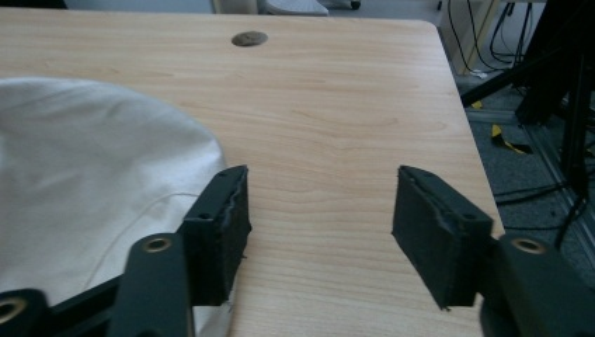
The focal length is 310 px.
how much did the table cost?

can't tell from the photo

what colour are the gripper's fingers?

black

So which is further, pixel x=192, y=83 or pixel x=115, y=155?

Pixel x=192, y=83

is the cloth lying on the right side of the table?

no, the cloth is on the left side of the table.

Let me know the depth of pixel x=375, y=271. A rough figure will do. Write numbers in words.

Eighteen centimetres

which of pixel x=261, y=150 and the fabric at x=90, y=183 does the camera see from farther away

Pixel x=261, y=150

